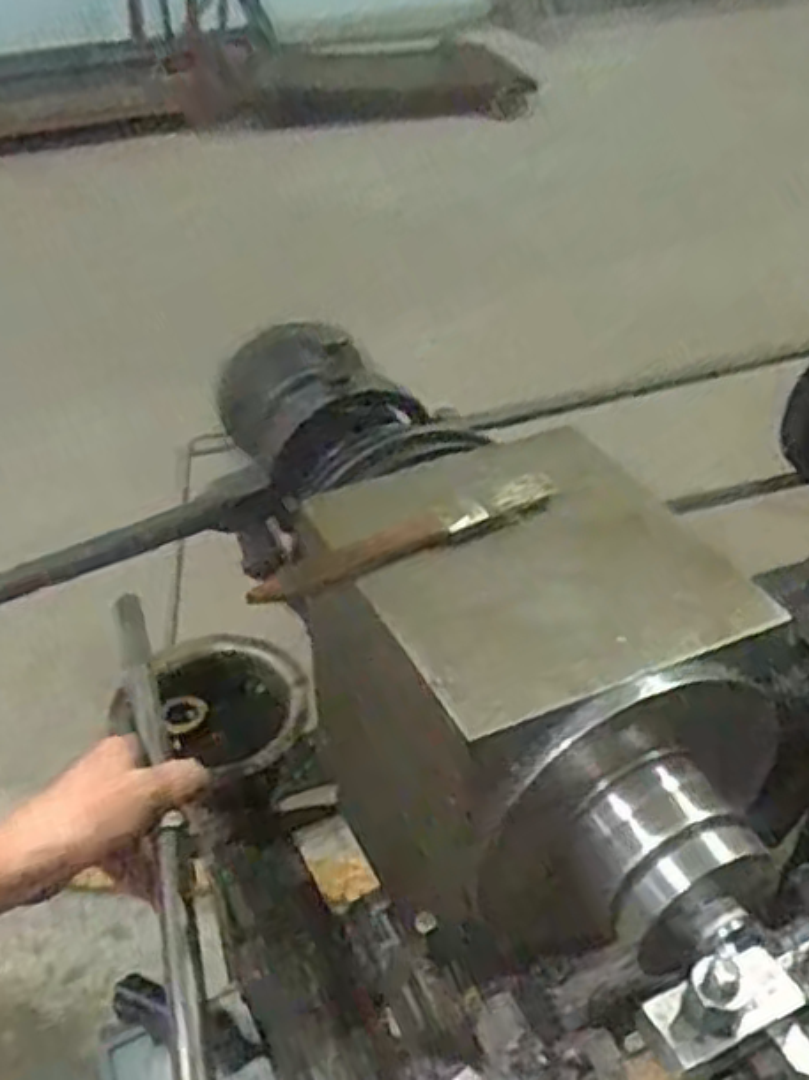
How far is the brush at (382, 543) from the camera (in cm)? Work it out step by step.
Edge pixels: (245, 598), (555, 486)
Real span across the view ≈ 14.8 cm
Span in the image = √((555 − 245)² + (598 − 486)²) = 330 px
Focal length ≈ 1090 px
Distance from the camera = focal length × real span ÷ span in the image = 1090 × 14.8 ÷ 330 = 48.9 cm
